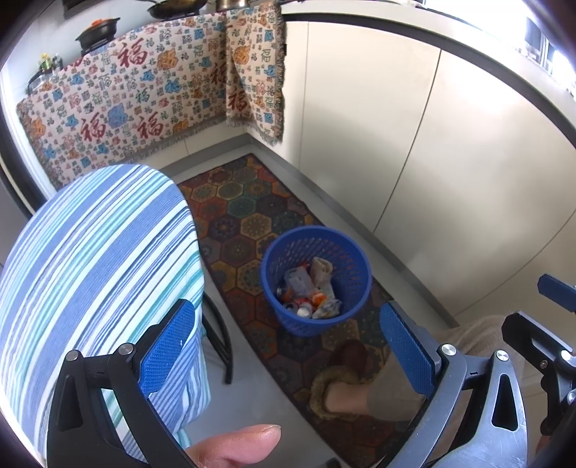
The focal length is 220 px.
Is the spot at (373,262) farther from the camera than the spot at (414,260), or is it the other way around?
The spot at (373,262)
How far is the spot at (439,283) from the spot at (414,260)? In m, please.
0.118 metres
Please report the distance between the lens and the spot at (245,312). In m, please.
0.669 metres
How far off is the spot at (439,283) from whoever took this picture? In m, please.
0.569 metres
What's the depth to the spot at (230,155)? In m, please.
1.092 metres
How far is the spot at (373,262) from the spot at (223,311)? In m, please.
0.577 metres
